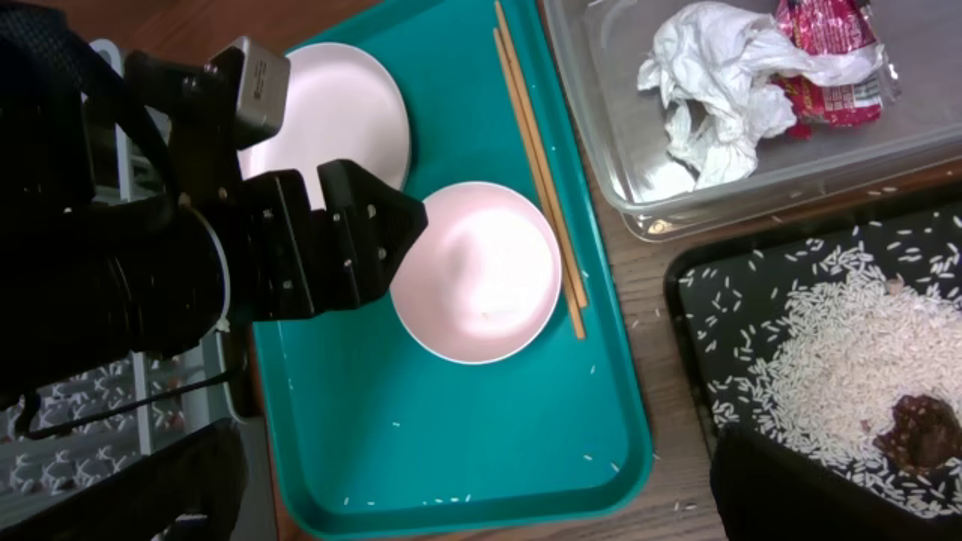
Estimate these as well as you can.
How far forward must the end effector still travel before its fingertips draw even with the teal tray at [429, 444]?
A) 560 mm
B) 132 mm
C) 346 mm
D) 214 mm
D
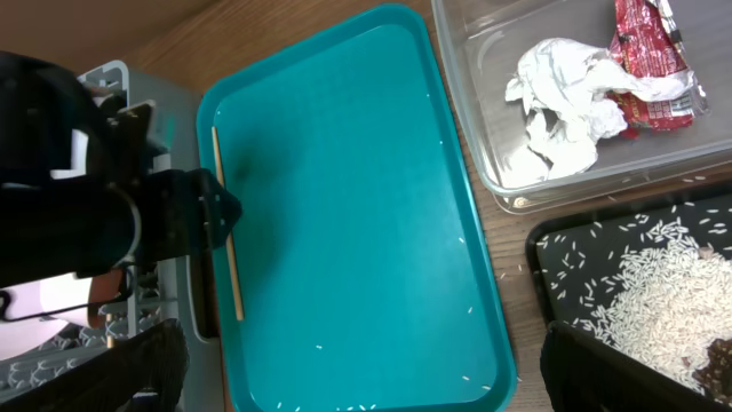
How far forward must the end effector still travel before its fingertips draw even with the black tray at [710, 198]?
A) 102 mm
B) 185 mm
B
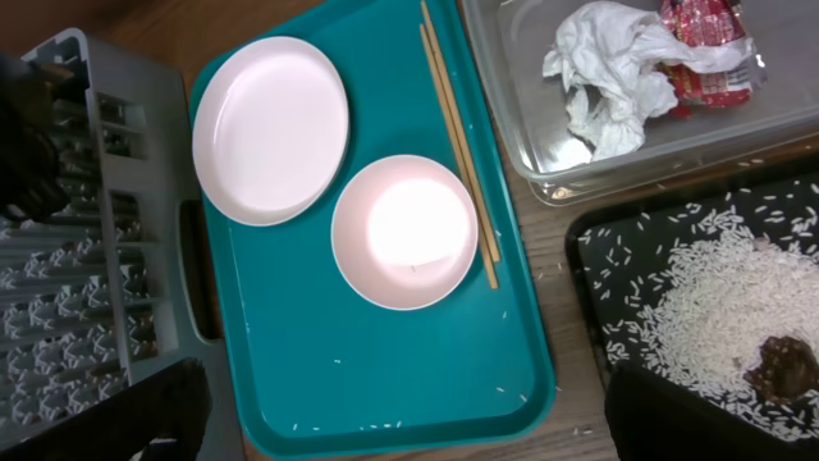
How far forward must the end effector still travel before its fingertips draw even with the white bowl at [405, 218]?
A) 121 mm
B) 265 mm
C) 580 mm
B
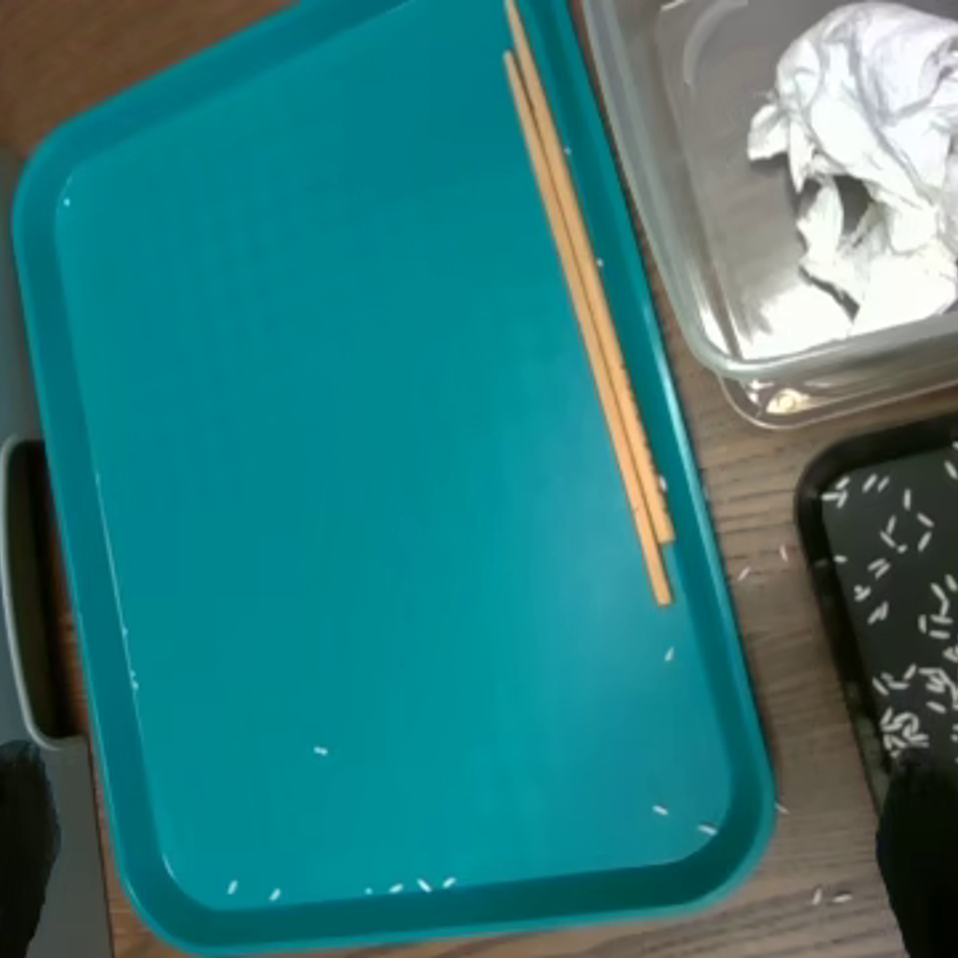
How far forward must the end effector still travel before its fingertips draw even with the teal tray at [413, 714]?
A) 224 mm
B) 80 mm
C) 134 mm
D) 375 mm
A
